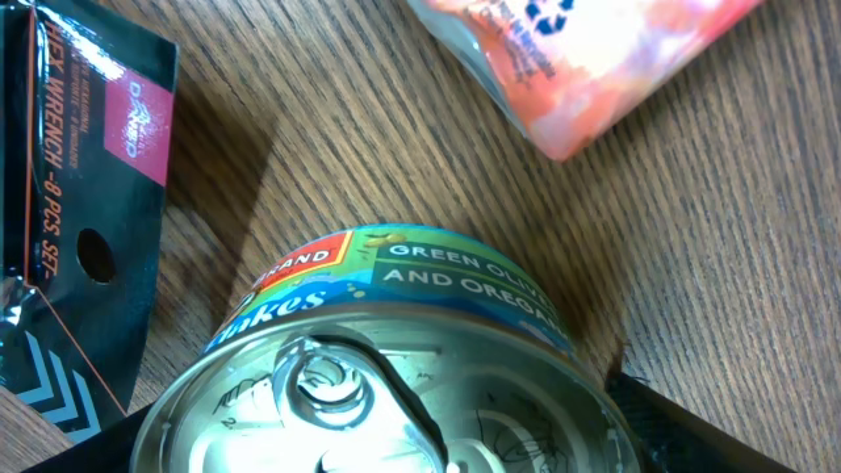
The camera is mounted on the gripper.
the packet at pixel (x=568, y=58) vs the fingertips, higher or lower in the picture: higher
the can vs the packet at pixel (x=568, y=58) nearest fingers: can
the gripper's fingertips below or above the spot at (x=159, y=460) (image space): above
